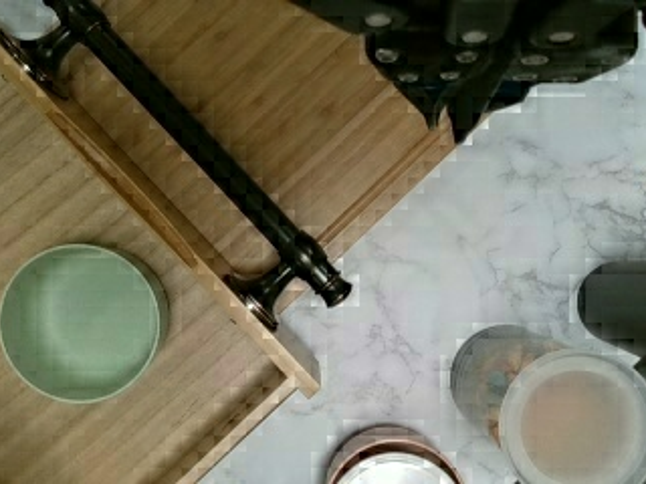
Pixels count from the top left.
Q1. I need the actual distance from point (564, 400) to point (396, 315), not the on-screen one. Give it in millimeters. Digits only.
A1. 170

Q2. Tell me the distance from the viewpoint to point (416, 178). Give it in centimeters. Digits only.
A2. 51.4

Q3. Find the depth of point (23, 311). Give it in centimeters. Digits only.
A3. 46.1

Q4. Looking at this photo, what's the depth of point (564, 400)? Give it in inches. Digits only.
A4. 15.5

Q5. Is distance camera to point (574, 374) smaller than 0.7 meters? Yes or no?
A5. yes

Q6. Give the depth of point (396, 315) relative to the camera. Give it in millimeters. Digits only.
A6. 534

